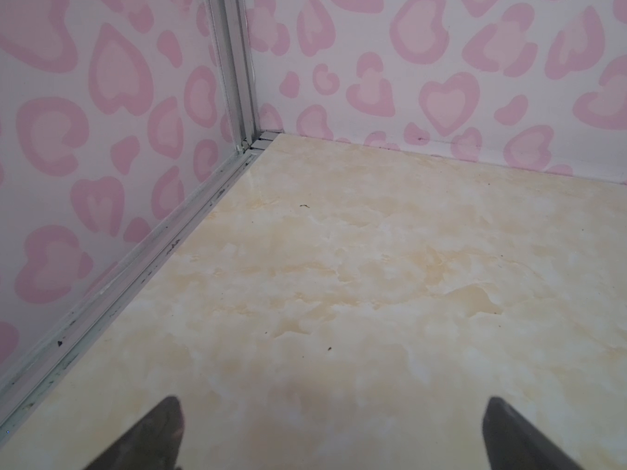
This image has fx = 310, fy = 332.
the surface at x=272, y=161 or the surface at x=491, y=188 in front ... The surface at x=491, y=188
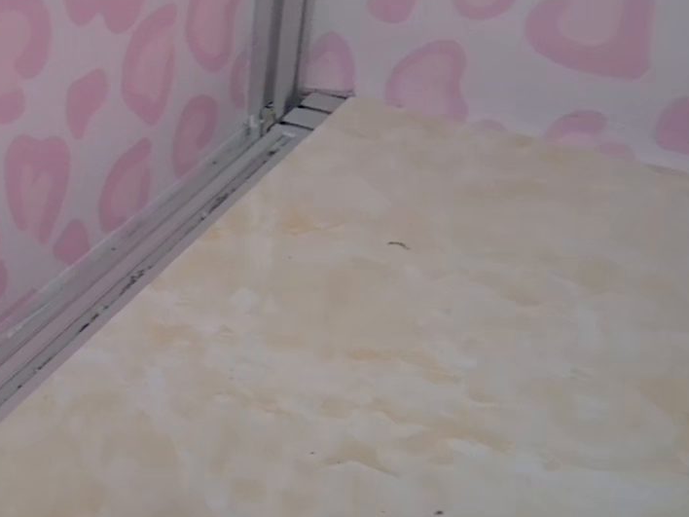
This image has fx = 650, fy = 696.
the surface at x=226, y=133 or the surface at x=12, y=289 in front ... The surface at x=12, y=289
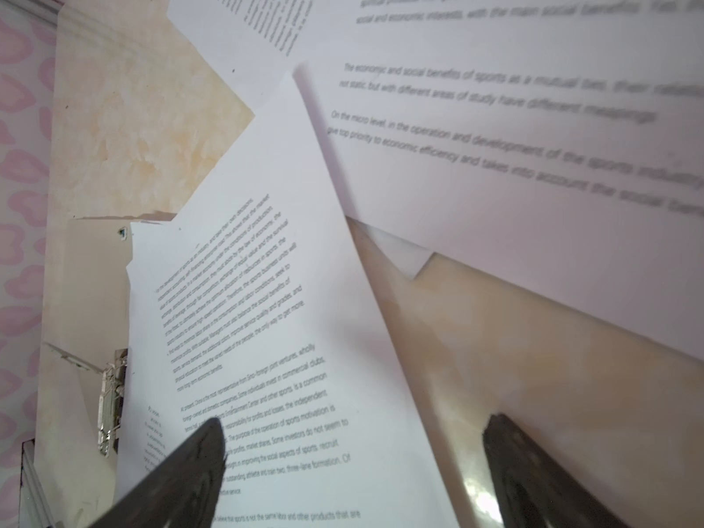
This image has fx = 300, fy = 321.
the surface at x=205, y=128 or the surface at x=674, y=422 in front ... The surface at x=674, y=422
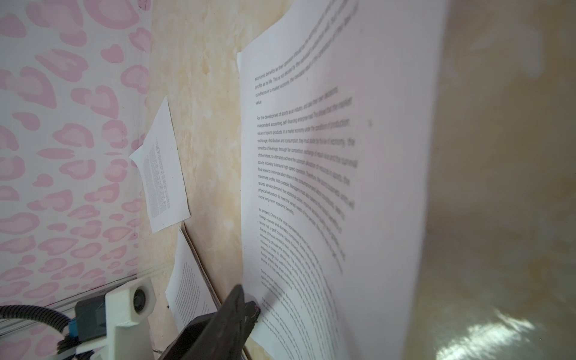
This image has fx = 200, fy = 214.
the surface at x=460, y=250 or the surface at x=314, y=119 in front ... The surface at x=460, y=250
